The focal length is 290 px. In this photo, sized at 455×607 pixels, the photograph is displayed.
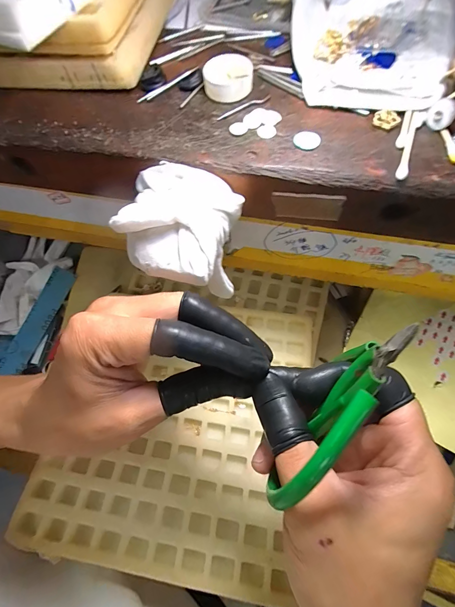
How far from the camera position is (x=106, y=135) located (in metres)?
0.19

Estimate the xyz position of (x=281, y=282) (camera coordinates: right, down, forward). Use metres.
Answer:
(0.070, -0.027, 0.372)

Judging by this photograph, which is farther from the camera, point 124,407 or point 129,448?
point 129,448

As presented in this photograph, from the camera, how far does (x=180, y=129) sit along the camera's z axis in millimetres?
187

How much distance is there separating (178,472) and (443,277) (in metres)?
0.30

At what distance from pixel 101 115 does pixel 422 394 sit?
1.236ft

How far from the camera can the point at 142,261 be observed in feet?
0.58

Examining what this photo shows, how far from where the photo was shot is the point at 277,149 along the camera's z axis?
176 millimetres

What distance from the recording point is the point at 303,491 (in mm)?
113

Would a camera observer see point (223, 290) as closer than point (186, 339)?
No

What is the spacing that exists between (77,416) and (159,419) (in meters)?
0.04

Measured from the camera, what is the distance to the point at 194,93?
0.20 meters

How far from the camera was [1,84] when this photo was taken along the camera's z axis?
21.1cm

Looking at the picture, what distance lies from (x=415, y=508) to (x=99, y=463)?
0.27 meters

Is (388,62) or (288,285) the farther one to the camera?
(288,285)

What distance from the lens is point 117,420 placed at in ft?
0.48

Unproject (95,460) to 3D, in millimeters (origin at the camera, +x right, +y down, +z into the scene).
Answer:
(-128, 153, 280)

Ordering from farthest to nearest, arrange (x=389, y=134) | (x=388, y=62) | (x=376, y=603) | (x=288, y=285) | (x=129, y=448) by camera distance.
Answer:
(x=288, y=285)
(x=129, y=448)
(x=388, y=62)
(x=389, y=134)
(x=376, y=603)

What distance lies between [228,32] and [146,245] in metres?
0.19

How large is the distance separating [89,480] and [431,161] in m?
0.36

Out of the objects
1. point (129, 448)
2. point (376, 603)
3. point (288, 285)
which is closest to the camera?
point (376, 603)

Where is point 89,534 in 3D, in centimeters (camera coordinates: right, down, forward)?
(-12.1, 20.2, 25.2)

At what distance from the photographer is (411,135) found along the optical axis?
0.17 metres
